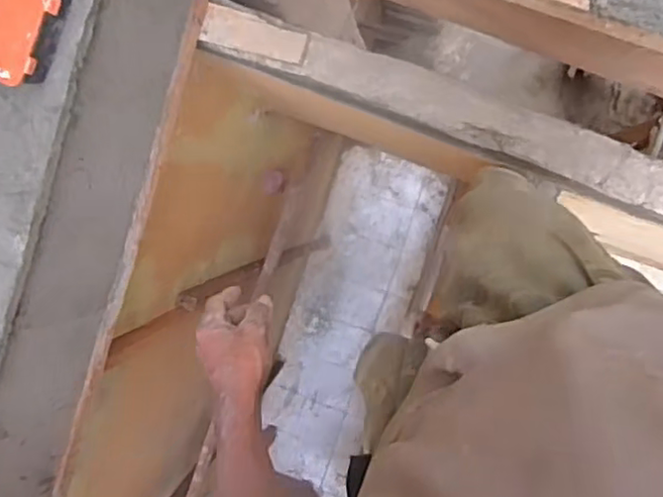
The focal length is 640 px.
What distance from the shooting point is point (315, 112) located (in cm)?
257.0

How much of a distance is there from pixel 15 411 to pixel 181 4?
2.339ft

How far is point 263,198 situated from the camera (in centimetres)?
273.9

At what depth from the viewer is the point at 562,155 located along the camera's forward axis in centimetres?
110.6

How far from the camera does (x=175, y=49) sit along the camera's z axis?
1.100m

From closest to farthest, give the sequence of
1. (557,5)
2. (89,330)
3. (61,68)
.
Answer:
1. (557,5)
2. (61,68)
3. (89,330)

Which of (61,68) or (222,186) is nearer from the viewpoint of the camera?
(61,68)

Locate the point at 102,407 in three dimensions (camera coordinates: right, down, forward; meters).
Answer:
(-0.608, 0.420, 1.707)

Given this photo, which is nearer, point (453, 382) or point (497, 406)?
point (497, 406)

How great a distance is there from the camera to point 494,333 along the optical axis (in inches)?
20.35

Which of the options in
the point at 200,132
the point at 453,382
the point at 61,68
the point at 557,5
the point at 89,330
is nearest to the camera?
the point at 453,382

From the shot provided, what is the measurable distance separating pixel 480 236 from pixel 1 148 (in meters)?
0.648

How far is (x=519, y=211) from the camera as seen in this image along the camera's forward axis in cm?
75.5

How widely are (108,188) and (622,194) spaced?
86.7 cm

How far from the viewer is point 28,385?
1014 mm

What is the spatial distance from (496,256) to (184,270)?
4.780 ft

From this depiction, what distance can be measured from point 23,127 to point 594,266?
2.413ft

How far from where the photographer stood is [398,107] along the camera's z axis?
46.14 inches

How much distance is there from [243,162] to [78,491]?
120.2 centimetres

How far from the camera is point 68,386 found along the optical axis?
3.727 ft

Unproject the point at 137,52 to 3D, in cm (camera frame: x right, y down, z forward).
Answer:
(-30.6, -30.8, 99.6)

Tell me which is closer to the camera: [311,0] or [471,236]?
[471,236]

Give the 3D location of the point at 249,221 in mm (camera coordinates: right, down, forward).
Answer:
(-344, -116, 2666)
